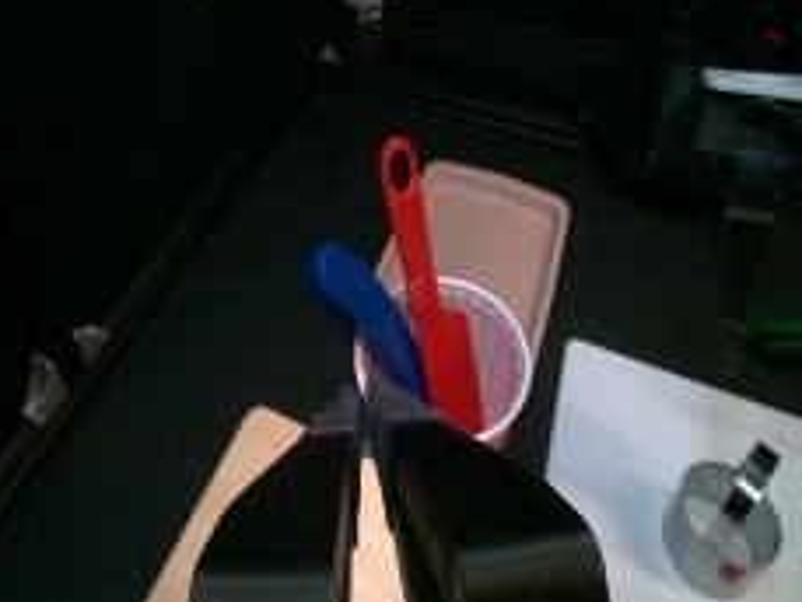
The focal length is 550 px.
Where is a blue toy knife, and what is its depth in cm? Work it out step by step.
Position in the image: (355, 299)
Edges: (313, 249), (422, 368)
Apparent size = sqrt((422 - 313)^2 + (368 - 249)^2) = 161 px
Physical size ≈ 9.1 cm
Distance = focal length * physical size / apparent size = 550 * 9.1 / 161 = 31.1 cm
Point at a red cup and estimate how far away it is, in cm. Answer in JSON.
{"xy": [478, 372], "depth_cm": 35.0}
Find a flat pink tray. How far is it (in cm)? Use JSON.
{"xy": [509, 222], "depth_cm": 53.6}
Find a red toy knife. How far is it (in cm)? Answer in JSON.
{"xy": [415, 250], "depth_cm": 31.4}
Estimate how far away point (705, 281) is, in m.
0.481
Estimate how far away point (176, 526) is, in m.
0.376
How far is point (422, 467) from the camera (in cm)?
9.5
